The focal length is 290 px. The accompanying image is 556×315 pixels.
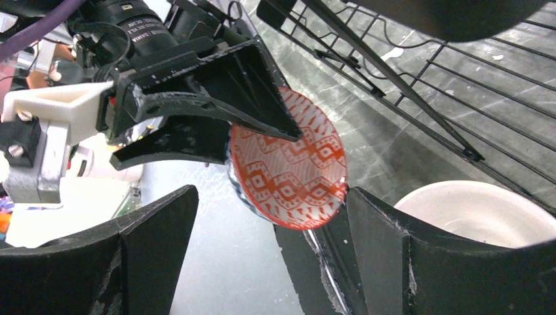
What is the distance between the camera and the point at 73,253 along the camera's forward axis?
0.06 meters

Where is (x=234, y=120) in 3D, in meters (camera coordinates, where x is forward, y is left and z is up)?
(0.187, 0.032, 0.023)

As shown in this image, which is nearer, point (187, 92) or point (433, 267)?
point (433, 267)

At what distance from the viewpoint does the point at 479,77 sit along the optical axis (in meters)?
0.25

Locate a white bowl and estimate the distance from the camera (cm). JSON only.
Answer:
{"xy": [472, 212], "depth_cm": 18.0}

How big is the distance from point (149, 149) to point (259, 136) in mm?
87

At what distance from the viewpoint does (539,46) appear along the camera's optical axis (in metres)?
0.22

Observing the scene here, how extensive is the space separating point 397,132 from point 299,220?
152 mm

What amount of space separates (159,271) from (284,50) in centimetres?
40.8

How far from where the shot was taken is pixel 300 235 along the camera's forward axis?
339 mm

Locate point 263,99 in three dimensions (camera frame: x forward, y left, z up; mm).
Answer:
(204, 14, 41)

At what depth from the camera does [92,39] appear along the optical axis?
18.4cm

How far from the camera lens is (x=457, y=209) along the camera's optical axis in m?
0.19

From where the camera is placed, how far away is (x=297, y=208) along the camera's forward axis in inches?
8.19

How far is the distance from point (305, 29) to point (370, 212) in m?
0.36

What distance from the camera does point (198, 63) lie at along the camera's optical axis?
6.71 inches

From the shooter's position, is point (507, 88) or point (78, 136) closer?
point (78, 136)
